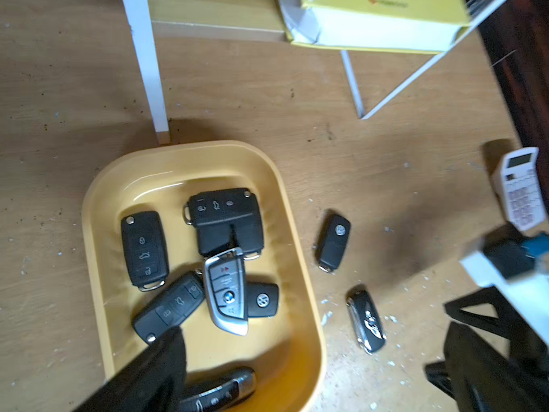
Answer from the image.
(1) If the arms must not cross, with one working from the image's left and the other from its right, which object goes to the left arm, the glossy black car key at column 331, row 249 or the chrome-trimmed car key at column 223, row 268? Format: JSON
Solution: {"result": "the chrome-trimmed car key"}
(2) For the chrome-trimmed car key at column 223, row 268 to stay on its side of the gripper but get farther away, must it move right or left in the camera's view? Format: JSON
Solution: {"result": "left"}
